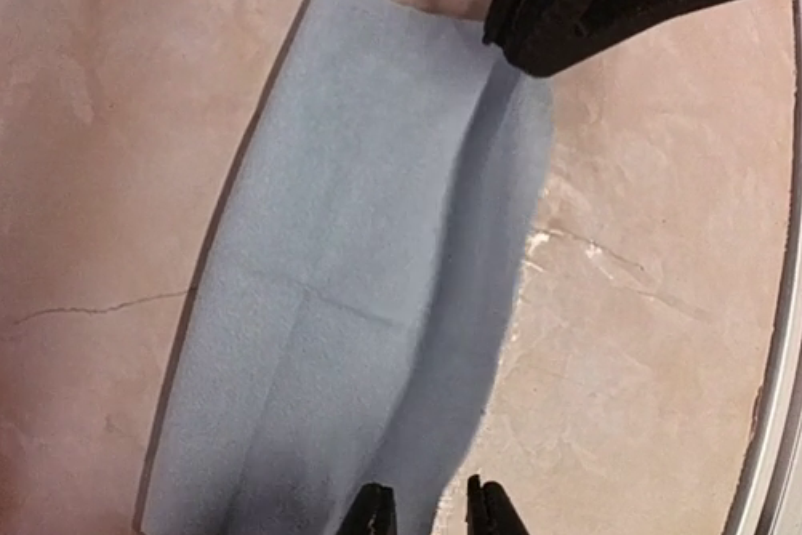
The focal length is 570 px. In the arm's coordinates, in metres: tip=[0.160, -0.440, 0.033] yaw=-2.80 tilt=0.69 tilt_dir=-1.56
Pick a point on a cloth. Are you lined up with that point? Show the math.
Cloth: pixel (356, 295)
Spot straight below the gripper: (401, 472)
Error right in the picture ≈ -0.009 m
Error up in the picture ≈ 0.040 m
Picture right, in the arm's axes = (cos(yaw), sin(yaw)) = (cos(-2.80), sin(-2.80)) = (-0.942, -0.335)
Picture up, in the arm's axes = (-sin(yaw), cos(yaw)) = (0.335, -0.942)
Move = error right · picture right + error up · picture up = -0.009 · (-0.942, -0.335) + 0.040 · (0.335, -0.942) = (0.022, -0.035) m
New position = tip + move = (0.160, -0.440) + (0.022, -0.035) = (0.182, -0.475) m
Distance to move = √(0.022² + (-0.035)²) = 0.041 m
Lined up (within 0.02 m)? 0.041 ≥ 0.02, so no
